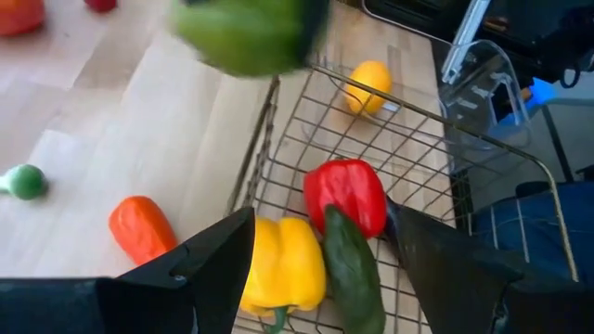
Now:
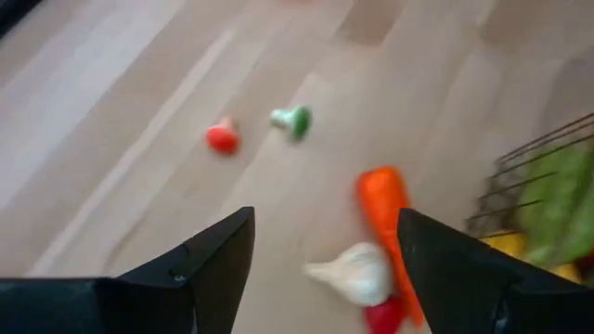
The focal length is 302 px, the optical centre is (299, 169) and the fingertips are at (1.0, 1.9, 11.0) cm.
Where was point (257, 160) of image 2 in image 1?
out of view
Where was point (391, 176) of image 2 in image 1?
[140, 204]
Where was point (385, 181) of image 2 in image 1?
[134, 209]
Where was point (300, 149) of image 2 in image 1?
[44, 209]
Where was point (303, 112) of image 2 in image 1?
[26, 171]
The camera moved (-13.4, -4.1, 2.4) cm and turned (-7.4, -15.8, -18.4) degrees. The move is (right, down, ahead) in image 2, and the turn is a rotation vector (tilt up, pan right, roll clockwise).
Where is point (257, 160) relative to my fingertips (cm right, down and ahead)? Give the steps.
In image 1: out of view, so can't triangulate
Depth ≈ 26.5 cm
Right of the camera = (x − centre x) × depth ÷ focal length = (257 − 299) × 26.5 ÷ 302 = -3.7 cm
Down from the camera = (y − centre y) × depth ÷ focal length = (160 − 169) × 26.5 ÷ 302 = -0.8 cm
Offset = (right, down, depth) − fingertips = (-3.7, -0.8, 26.5) − (1.0, 1.9, 11.0) = (-4.7, -2.7, 15.5) cm
Between the fingers? no
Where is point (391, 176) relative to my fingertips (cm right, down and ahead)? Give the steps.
In image 1: (140, 204)
Lens distortion: small
Without the rotation = (140, 204) rotated by (7.4, 15.8, 18.4) degrees = (237, 129)
Parallax in x = 237 − 391 = -154 px
Pixels from centre = 237 − 299 = -62 px
Depth = (focal length × move right − pixels from centre × move ahead) ÷ parallax = (302 × (-13.4) − (-62) × 2.4) ÷ (-154) = (-4046.8 − (-148.8)) ÷ (-154) = -3898 ÷ (-154) = 25.3 cm
Right of the camera = (x − centre x) × depth ÷ focal length = (391 − 299) × 25.3 ÷ 302 = 7.7 cm
Down from the camera = (y − centre y) × depth ÷ focal length = (176 − 169) × 25.3 ÷ 302 = 0.6 cm
Offset = (right, down, depth) − fingertips = (7.7, 0.6, 25.3) − (1.0, 1.9, 11.0) = (6.7, -1.3, 14.3) cm
Between the fingers? no
